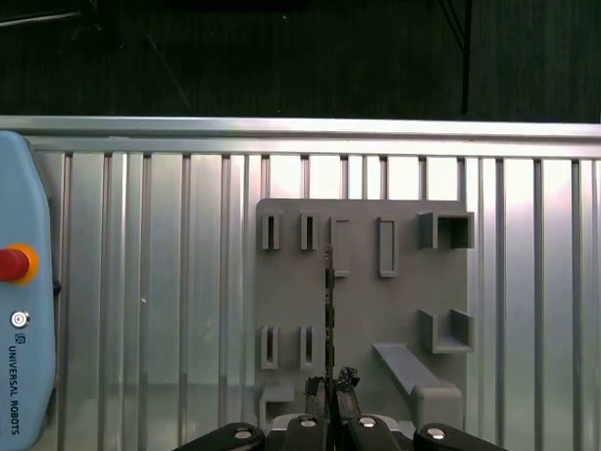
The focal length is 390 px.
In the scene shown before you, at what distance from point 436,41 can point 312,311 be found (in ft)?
3.744

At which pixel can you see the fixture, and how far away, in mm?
[364,315], 378 mm

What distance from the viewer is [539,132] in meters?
0.392

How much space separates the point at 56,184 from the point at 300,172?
0.795 feet

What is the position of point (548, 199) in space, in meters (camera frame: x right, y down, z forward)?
(0.253, -0.026, 0.391)

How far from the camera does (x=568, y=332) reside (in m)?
0.385

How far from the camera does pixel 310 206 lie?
0.382 metres

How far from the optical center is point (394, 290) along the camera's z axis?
379 mm

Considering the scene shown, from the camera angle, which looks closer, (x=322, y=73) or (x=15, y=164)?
(x=15, y=164)

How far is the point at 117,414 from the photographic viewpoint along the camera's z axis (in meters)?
0.379

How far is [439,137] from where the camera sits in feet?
1.290

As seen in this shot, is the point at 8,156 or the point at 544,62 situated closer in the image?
the point at 8,156

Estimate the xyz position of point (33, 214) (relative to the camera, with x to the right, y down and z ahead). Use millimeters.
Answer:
(-240, -10, 349)

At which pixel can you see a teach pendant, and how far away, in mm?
(16, 295), 346 mm

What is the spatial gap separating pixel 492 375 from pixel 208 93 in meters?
1.085

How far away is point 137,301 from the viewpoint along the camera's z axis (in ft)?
1.256

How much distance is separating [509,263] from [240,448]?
1.195ft

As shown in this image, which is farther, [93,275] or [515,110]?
[515,110]

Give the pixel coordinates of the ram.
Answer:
(329, 305)

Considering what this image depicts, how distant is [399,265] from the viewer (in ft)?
1.248
